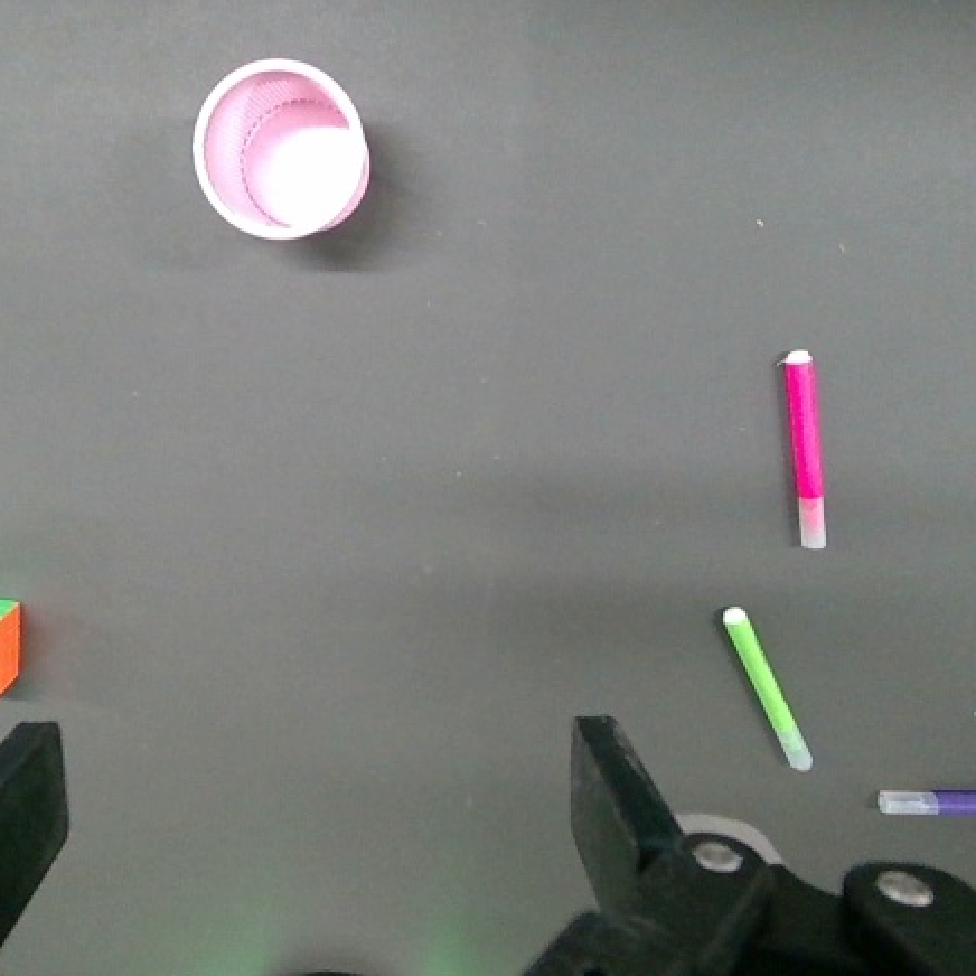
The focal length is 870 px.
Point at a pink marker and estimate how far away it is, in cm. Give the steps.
Pixel: (800, 366)
Edge pixels: (798, 350), (816, 546)
Size in the image = sqrt((816 - 798)^2 + (546 - 350)^2) = 197 px
Actual size: about 13.4 cm
Distance = focal length * actual size / size in the image = 870 * 13.4 / 197 = 59.2 cm
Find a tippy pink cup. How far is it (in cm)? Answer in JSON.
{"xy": [283, 153], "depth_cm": 54.2}
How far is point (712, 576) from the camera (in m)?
0.59
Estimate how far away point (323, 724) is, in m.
0.63
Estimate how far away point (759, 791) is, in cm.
62.3
